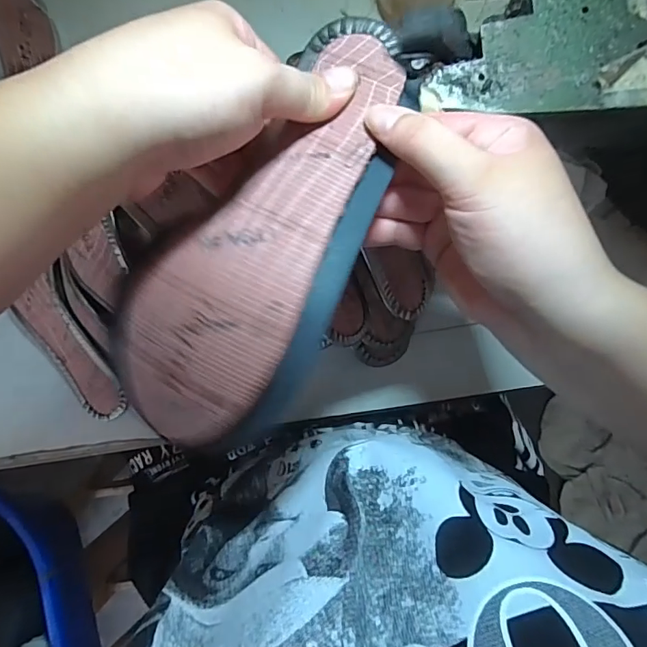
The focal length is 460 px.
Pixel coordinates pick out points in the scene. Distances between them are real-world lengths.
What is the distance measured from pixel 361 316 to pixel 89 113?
0.850 ft

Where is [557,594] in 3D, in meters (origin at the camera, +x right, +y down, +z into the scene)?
(0.094, 0.109, 0.185)

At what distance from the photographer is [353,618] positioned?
0.668ft

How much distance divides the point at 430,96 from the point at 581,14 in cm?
7.7

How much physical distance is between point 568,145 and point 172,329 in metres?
0.350

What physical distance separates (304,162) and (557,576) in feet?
0.688

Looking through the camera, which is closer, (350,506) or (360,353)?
(350,506)

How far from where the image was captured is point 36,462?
44.7 cm

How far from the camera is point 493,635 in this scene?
180mm

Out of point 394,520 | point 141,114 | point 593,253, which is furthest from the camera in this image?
point 394,520

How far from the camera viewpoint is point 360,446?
30.3 centimetres

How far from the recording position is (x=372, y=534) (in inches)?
9.90

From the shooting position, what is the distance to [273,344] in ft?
0.644

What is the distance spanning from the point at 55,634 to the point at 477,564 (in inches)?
18.48

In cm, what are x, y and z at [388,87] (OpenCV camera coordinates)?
(3.0, -11.0, 21.5)

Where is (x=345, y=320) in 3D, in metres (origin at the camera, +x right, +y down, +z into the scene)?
(0.018, -0.002, 0.367)

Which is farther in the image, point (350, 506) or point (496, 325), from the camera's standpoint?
point (350, 506)

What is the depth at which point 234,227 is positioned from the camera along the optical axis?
0.203 m

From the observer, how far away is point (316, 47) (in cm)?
22.1

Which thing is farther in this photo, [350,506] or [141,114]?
[350,506]

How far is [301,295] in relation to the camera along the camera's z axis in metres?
0.194

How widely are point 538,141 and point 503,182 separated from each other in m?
0.035

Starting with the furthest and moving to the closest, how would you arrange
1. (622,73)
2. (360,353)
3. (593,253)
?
(360,353) → (622,73) → (593,253)
